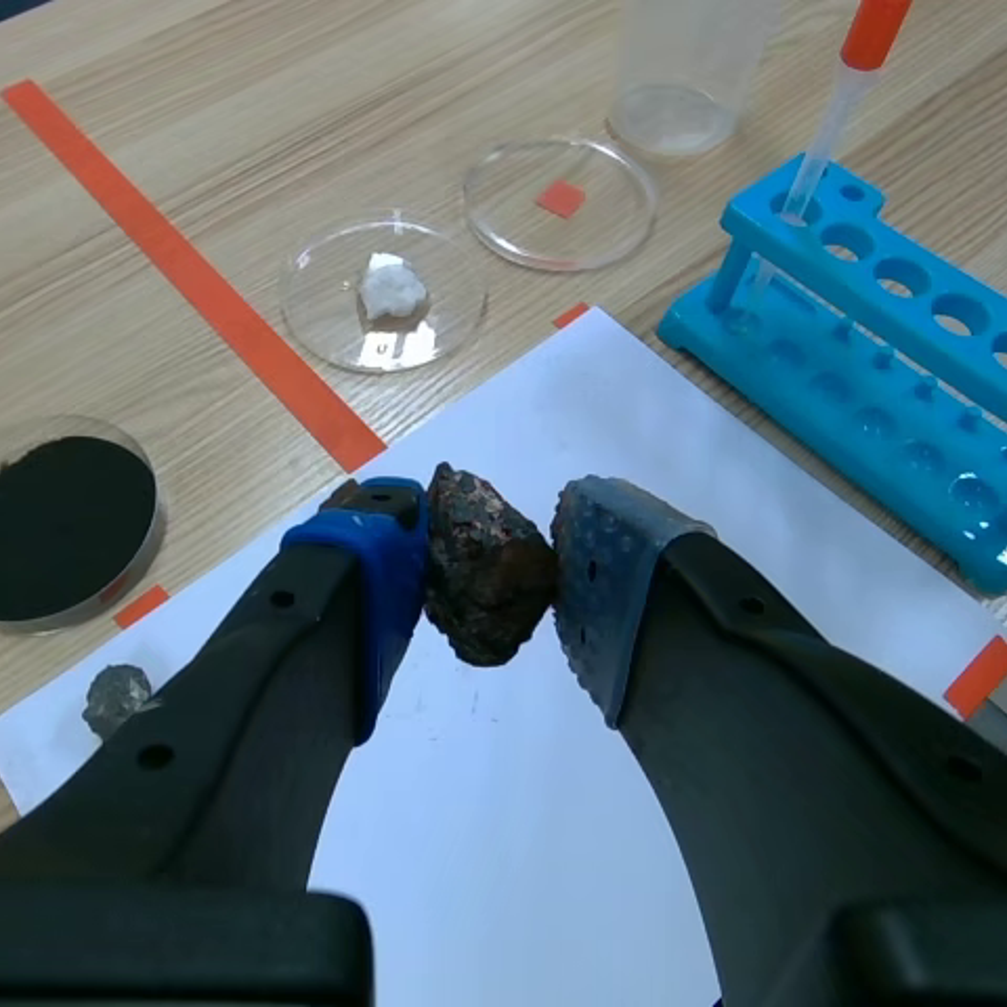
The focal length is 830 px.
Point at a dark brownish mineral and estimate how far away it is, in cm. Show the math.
Position in the image: (491, 565)
Endpoints: (429, 564), (557, 567)
Span in pixels = √((557 - 429)² + (567 - 564)²) = 128 px
Physical span ≈ 2.1 cm
Depth = focal length · physical span / span in pixels = 830 · 2.1 / 128 = 13.6 cm
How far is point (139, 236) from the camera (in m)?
0.387
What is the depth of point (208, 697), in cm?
8.2
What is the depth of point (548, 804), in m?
0.258
